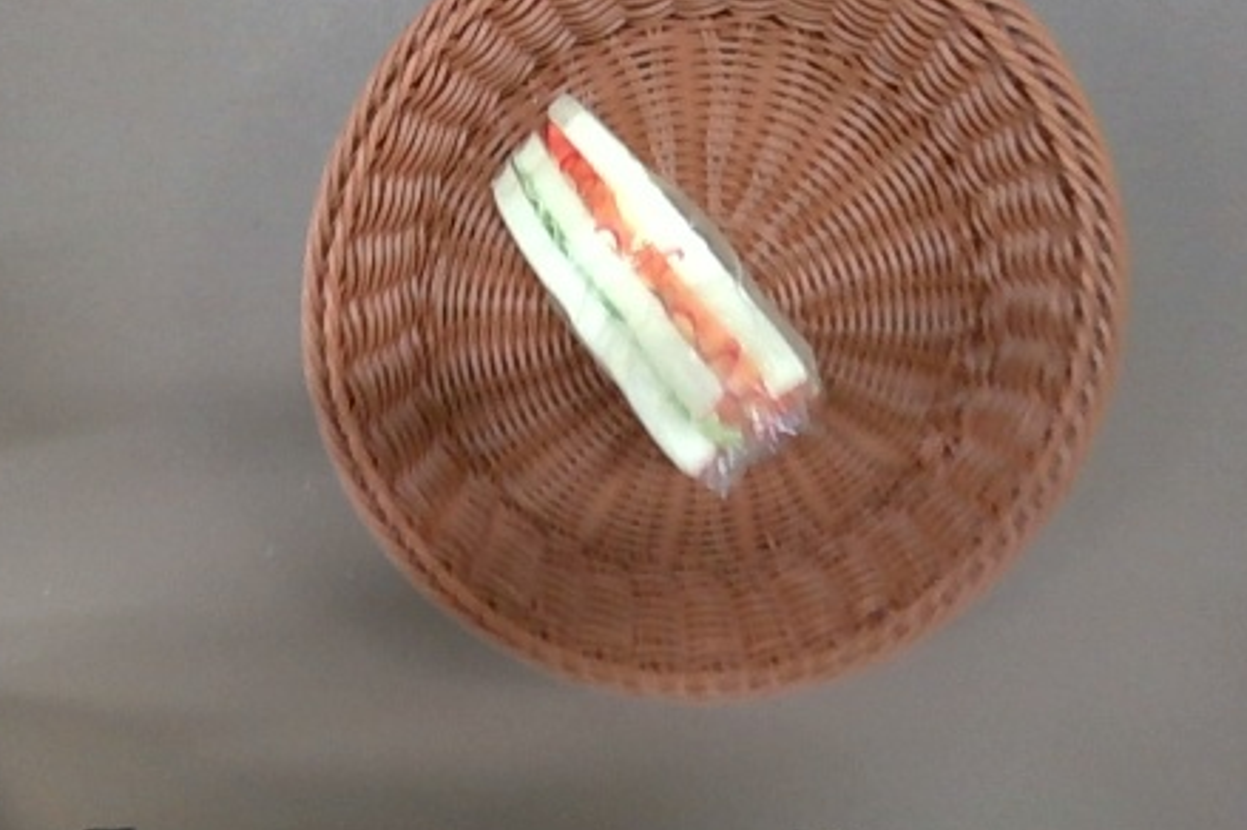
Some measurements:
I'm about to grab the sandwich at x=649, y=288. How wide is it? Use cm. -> 5.4
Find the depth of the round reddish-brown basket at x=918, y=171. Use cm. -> 41.3
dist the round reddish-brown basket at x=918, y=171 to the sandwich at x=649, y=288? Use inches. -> 5.3
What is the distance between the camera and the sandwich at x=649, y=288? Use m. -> 0.352
